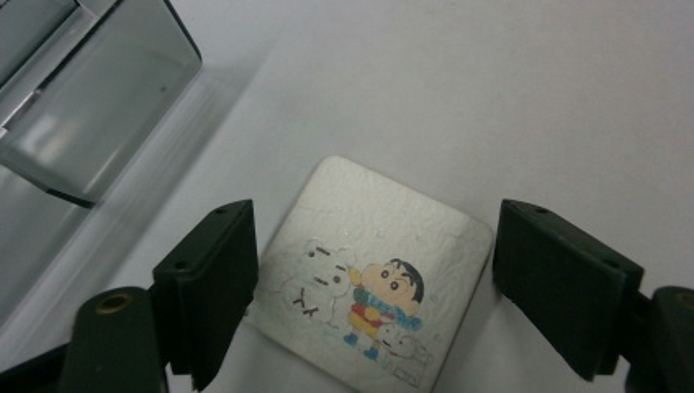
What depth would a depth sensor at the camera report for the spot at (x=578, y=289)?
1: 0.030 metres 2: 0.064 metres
2
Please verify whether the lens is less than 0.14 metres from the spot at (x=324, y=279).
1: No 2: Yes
2
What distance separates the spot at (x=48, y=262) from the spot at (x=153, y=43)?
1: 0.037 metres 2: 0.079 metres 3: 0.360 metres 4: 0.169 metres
2
